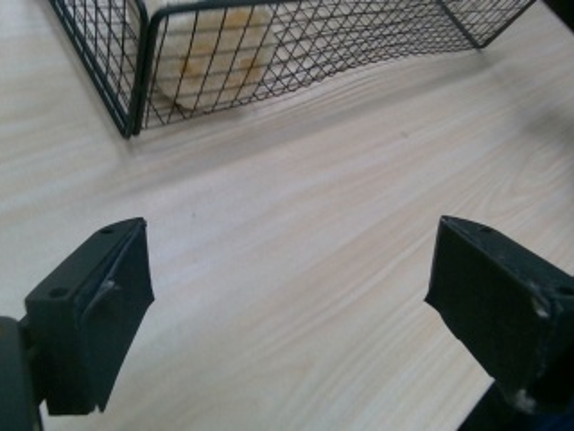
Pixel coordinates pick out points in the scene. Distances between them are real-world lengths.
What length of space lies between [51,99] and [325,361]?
18.9cm

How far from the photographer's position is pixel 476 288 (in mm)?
84

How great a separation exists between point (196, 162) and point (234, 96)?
46 millimetres

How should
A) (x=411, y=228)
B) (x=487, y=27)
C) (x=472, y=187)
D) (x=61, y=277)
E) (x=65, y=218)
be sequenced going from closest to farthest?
(x=61, y=277)
(x=65, y=218)
(x=411, y=228)
(x=472, y=187)
(x=487, y=27)

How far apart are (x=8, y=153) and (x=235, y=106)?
0.124 meters

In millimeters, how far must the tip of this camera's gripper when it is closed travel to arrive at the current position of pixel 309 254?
102

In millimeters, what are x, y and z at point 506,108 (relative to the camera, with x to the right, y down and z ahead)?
(199, -98, 373)

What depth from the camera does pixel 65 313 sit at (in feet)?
0.194

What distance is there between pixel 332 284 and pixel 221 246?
2.51 inches

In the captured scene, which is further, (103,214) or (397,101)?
(397,101)

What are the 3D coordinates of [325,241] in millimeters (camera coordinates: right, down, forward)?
(21, 15, 222)

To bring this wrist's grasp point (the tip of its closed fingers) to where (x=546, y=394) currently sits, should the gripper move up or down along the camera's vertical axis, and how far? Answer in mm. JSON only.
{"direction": "down", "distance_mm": 24}

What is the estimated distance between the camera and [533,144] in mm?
364

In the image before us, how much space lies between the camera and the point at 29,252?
154mm

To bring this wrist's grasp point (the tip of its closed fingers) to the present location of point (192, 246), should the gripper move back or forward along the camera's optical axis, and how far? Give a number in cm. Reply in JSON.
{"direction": "forward", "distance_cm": 7.3}

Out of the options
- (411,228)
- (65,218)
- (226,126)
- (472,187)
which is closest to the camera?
(65,218)

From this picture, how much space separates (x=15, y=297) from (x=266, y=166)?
0.458 ft

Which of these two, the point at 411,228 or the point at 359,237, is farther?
the point at 411,228

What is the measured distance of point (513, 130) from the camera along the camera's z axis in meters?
0.361

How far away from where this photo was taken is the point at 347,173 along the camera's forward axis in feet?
0.825

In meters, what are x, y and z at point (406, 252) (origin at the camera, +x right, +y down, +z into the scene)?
(0.072, 0.022, 0.245)

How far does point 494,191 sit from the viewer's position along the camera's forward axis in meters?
0.309

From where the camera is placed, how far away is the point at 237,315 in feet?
0.599

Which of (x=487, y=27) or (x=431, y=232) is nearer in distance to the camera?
(x=431, y=232)

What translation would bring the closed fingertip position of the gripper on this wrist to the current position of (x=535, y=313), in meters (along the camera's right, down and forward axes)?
(0.042, 0.009, -0.045)

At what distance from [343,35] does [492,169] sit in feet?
0.521

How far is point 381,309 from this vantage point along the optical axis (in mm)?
219
